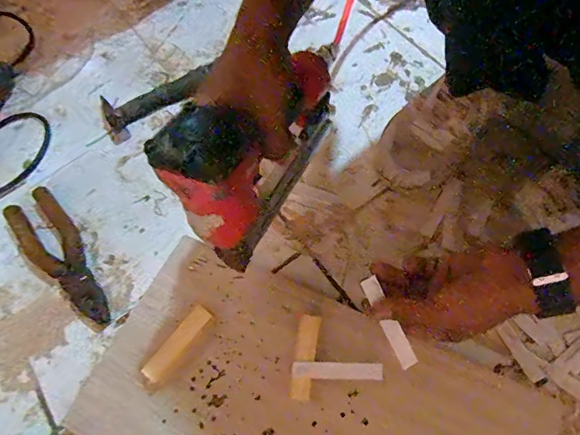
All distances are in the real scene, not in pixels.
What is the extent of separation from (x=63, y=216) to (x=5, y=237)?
0.222 feet

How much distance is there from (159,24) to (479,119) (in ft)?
1.682

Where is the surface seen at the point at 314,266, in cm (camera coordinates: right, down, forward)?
(3.0, 5.4, 45.5)

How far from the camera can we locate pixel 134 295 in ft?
1.595

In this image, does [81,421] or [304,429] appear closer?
[304,429]

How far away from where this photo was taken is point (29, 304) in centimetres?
50.6

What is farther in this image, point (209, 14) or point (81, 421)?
point (209, 14)

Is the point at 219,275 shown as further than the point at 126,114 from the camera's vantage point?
No

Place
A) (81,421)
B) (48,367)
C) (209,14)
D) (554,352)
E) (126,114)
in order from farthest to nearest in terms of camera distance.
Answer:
(209,14), (126,114), (48,367), (81,421), (554,352)

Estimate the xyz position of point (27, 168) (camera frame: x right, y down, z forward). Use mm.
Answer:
(-328, -62, 586)

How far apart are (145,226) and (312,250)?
0.204m

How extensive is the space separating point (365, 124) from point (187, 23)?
13.28 inches

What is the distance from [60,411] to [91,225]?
20.0cm

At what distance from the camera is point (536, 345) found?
1.261 ft

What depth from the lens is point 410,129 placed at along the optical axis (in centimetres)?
45.2

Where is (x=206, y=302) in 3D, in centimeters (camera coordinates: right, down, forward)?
(-8.2, 8.7, 44.4)

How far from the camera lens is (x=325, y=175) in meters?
0.511

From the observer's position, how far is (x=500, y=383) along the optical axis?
37.7cm

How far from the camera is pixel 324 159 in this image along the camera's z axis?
0.520 m

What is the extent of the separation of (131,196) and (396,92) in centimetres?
36.4

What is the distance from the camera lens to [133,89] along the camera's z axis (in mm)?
614

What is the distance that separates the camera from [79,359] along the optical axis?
0.467 metres

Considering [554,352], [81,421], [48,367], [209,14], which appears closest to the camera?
[554,352]
